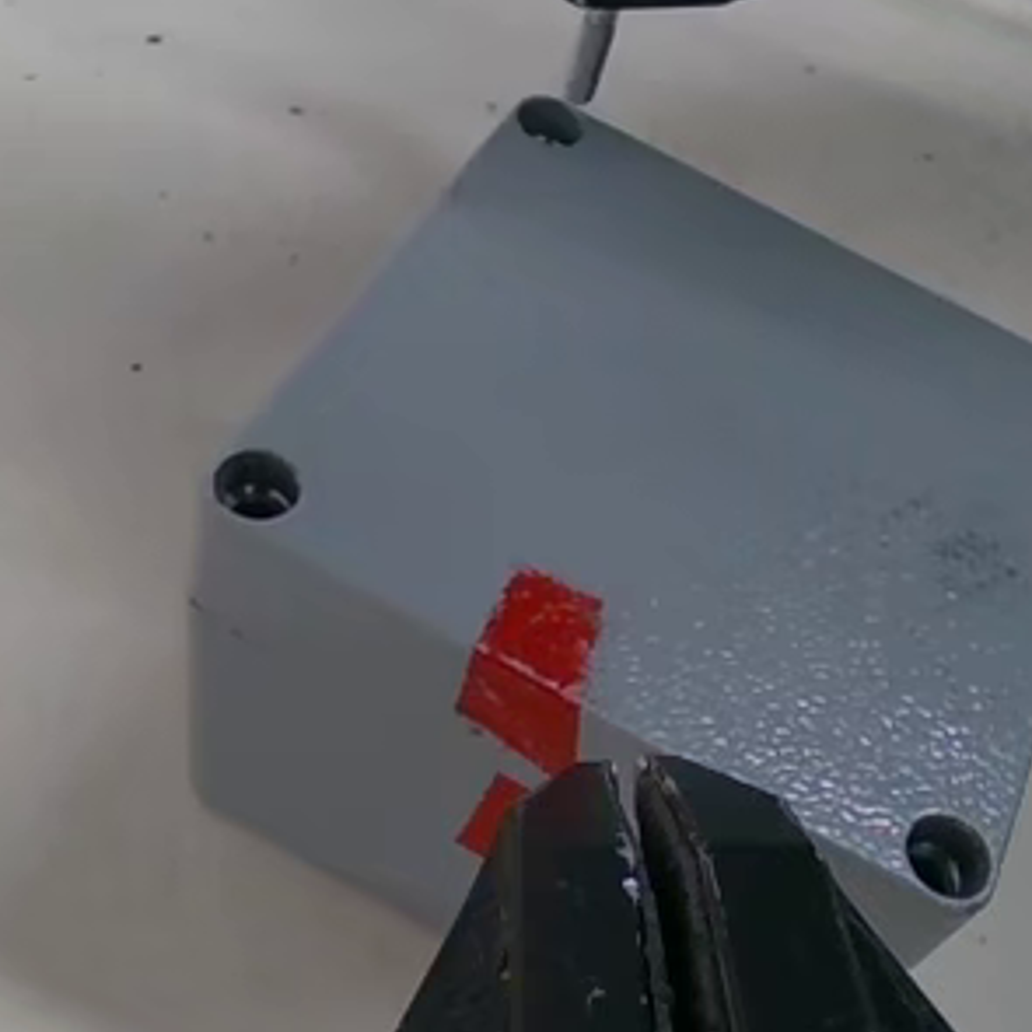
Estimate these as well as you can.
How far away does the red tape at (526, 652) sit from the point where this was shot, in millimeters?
113 millimeters
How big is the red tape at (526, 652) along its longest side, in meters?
0.015 meters
